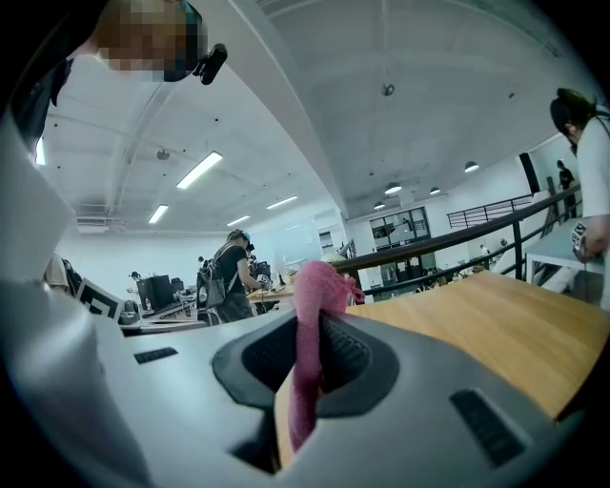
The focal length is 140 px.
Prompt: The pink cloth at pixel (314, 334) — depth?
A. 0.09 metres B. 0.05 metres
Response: A

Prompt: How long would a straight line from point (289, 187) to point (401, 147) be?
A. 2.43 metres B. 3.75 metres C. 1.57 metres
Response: B

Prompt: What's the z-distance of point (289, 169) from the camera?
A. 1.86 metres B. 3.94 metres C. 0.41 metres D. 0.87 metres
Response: B

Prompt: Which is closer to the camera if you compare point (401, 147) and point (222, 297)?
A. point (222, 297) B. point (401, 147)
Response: A

